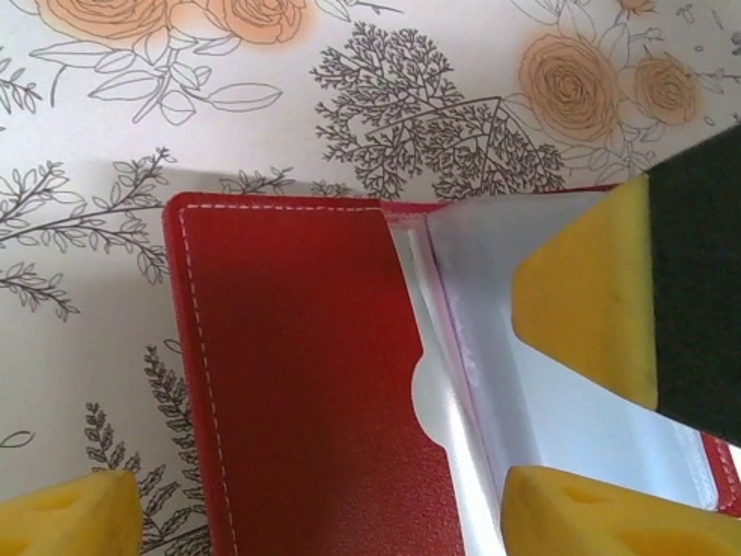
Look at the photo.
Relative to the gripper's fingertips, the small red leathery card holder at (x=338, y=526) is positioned 0 in right, 1 in down and 1 in forward.
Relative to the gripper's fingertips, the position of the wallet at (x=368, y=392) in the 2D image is higher.
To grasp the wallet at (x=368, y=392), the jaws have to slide right.
